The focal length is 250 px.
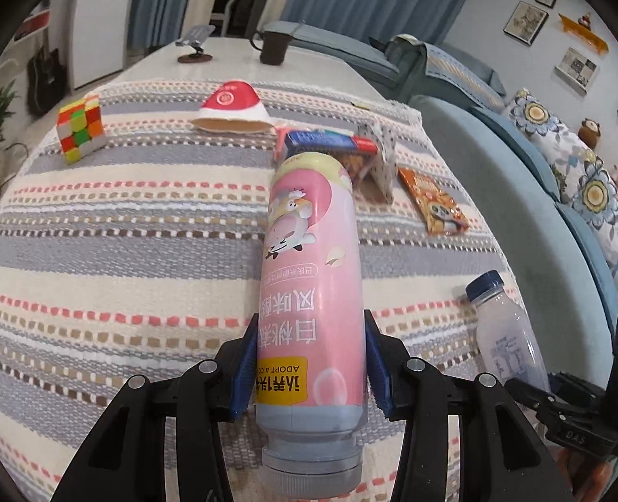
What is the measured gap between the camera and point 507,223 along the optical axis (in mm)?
609

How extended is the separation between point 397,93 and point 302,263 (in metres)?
1.406

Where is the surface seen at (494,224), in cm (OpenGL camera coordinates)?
(61.9, 9.4, -66.3)

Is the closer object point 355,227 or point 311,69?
point 355,227

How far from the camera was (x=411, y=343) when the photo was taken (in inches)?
6.83

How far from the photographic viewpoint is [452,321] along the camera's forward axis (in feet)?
0.648

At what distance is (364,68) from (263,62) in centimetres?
75.7

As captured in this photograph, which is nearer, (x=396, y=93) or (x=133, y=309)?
(x=133, y=309)

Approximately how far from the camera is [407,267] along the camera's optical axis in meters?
0.219

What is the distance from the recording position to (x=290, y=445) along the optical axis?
0.216 feet

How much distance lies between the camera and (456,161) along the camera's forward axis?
31.51 inches

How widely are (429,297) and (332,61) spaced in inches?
36.48

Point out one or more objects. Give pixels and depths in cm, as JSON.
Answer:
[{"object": "pink bottle", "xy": [311, 273], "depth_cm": 9.5}, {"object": "striped worktop", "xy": [131, 253], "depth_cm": 14.8}]

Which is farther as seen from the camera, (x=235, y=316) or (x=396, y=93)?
(x=396, y=93)

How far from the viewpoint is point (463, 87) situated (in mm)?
887

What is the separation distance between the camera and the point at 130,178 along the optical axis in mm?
183

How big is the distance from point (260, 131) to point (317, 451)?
0.977 ft

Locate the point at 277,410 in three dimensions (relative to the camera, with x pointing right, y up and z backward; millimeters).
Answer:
(-11, -54, -72)
